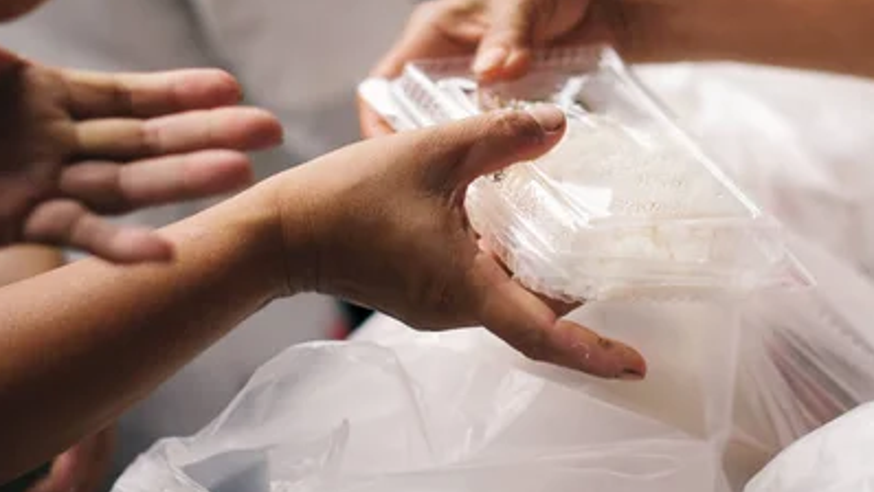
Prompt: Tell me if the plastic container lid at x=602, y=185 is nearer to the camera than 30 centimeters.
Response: no

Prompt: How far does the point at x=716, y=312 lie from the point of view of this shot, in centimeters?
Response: 71.1 centimeters

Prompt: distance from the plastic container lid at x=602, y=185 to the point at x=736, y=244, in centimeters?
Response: 5.5 centimeters

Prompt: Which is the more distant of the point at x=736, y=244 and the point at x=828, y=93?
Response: the point at x=828, y=93

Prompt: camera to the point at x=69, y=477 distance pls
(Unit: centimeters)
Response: 71.2 centimeters

